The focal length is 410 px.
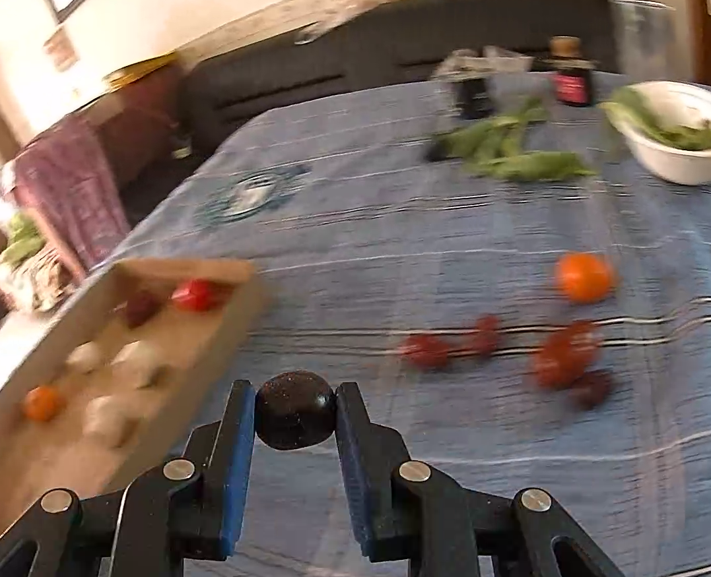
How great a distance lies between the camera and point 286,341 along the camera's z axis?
11.23 inches

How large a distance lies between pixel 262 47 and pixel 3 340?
2506 millimetres

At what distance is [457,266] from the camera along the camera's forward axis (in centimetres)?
29.0

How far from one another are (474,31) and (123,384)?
4.268 ft

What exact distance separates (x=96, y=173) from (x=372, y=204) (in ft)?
4.439

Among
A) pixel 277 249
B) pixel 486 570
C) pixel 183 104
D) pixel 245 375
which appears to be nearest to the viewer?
pixel 486 570

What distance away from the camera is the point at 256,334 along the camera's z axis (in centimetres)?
29.8

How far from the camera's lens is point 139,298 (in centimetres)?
33.9

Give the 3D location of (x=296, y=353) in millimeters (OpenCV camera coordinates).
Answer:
(-40, 45, 274)

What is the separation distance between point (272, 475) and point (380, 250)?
0.194 metres

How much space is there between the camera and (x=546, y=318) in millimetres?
237

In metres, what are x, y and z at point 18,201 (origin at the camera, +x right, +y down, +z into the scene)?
(-1.316, -0.356, 1.166)

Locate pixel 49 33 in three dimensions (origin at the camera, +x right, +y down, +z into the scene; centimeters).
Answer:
(-186.5, -167.3, 164.7)

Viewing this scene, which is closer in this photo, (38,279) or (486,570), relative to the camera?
(486,570)

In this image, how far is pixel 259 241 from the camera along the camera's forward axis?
15.55 inches

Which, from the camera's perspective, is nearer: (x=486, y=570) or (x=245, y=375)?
(x=486, y=570)

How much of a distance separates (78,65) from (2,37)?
0.964 meters

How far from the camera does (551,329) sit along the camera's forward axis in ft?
0.755

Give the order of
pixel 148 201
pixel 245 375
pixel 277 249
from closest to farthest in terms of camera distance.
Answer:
1. pixel 245 375
2. pixel 277 249
3. pixel 148 201

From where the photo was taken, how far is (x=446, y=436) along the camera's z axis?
0.201 metres

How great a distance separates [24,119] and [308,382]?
3.689 m

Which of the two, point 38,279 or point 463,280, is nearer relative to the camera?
point 463,280

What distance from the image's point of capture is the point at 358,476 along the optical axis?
0.082 metres
